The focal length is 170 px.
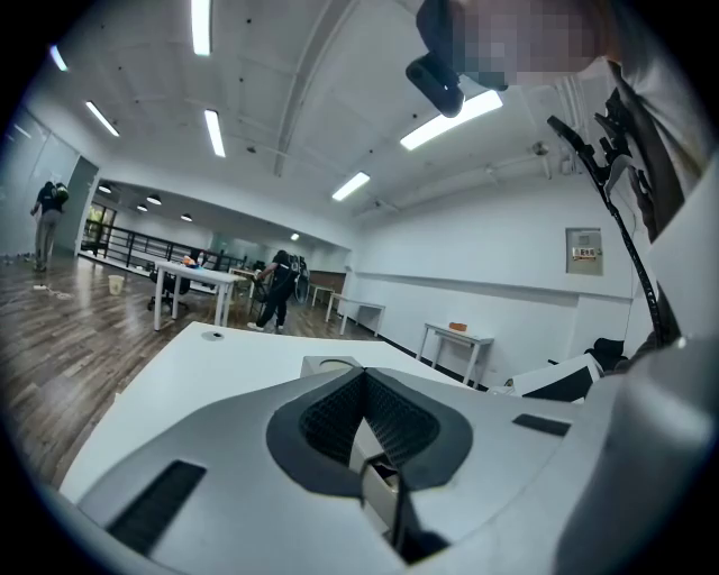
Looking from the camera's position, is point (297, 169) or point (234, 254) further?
point (234, 254)

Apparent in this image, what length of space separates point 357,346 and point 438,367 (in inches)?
94.22

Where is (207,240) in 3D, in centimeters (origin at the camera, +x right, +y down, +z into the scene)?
(-459.8, -132.2, 391.9)

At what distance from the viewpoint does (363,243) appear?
16.015ft

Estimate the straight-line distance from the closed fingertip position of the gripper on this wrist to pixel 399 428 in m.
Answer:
0.045

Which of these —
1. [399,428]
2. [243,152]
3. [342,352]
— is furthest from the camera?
[243,152]

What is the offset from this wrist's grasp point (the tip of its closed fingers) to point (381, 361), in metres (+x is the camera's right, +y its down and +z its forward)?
(0.055, 0.205, 0.441)

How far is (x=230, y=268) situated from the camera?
12.473 ft

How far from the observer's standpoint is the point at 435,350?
8.243 ft

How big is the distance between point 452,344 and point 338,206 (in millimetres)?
4374

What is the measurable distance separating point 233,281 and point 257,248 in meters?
3.816

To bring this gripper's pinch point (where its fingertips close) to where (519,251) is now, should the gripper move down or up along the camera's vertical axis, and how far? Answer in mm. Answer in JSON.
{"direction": "up", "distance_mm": 493}

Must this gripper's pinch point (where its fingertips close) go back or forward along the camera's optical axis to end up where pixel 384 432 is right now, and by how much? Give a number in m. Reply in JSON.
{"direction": "back", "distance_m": 0.032}

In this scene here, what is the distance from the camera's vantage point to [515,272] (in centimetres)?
172.2

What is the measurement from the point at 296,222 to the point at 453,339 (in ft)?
13.867

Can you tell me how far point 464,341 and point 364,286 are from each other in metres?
3.079

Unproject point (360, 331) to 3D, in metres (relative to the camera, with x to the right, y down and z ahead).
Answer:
(-0.063, 1.053, 3.774)

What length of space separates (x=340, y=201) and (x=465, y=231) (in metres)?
3.452

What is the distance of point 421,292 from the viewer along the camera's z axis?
3017 mm

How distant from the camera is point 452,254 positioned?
8.374 feet

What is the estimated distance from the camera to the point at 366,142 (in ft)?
7.668

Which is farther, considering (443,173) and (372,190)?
(372,190)

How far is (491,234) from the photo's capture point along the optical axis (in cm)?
203.2

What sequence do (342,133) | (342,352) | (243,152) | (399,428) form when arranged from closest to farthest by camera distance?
(399,428) → (342,352) → (342,133) → (243,152)

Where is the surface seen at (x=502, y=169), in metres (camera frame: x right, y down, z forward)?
(1.954, -1.633, 1.696)

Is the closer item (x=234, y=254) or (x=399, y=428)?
(x=399, y=428)

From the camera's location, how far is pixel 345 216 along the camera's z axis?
471.2 cm
